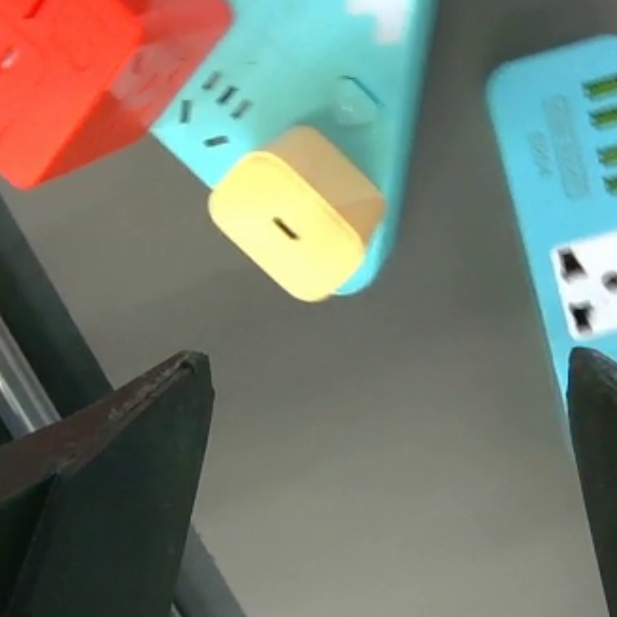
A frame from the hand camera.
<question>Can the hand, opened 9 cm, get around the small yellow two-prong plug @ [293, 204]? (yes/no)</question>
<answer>Yes.</answer>
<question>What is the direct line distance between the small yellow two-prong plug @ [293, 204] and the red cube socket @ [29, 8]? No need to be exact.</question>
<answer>8 cm.</answer>
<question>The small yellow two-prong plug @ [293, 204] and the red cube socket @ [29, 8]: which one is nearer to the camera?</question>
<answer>The red cube socket.</answer>
